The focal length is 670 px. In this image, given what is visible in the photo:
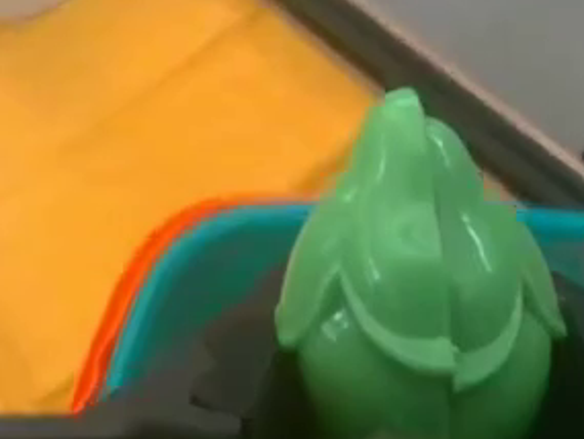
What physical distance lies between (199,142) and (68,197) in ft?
0.227

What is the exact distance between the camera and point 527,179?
0.963 ft

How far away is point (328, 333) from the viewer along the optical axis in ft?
0.248

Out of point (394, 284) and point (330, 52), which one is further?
point (330, 52)

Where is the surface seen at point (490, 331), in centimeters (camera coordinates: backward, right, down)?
(-7.1, 2.2, 1.2)

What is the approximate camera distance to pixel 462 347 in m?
0.071

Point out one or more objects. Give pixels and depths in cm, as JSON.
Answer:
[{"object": "green plastic toy vegetable", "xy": [419, 325], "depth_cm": 7.1}]

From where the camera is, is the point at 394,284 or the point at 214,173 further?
the point at 214,173

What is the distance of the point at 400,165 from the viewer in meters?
0.075

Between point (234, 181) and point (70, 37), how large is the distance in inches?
5.55

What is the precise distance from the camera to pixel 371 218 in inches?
2.92

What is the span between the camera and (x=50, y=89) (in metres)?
0.371

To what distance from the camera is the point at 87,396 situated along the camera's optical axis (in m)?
0.208

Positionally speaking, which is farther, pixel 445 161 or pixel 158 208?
pixel 158 208

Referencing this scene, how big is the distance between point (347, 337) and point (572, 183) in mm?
244

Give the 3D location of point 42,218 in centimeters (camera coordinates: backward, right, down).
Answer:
(-33.5, -12.0, -0.1)

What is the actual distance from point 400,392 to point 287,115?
0.907 ft

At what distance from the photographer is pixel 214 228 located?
0.712ft
